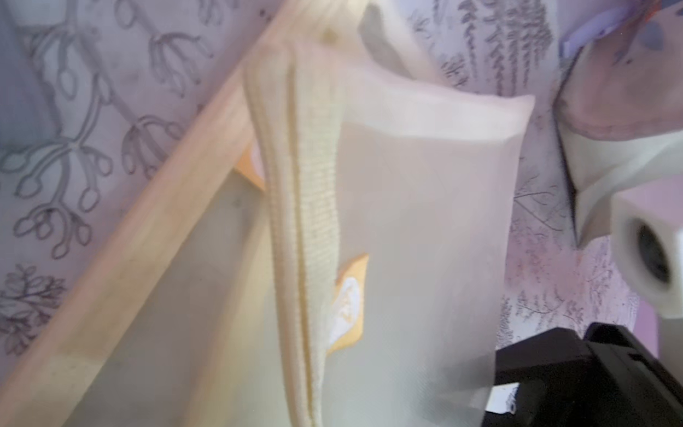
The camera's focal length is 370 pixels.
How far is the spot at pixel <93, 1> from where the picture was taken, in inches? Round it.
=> 3 inches, roughly.
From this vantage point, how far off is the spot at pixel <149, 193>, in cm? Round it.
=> Its depth is about 9 centimeters.
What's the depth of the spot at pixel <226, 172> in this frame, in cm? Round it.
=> The camera is 10 centimeters from the spot at pixel <226, 172>.
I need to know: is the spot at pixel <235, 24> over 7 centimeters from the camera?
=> yes
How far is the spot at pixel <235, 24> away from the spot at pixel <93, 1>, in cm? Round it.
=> 4 centimeters or so.
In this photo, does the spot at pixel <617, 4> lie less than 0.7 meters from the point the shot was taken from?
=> yes
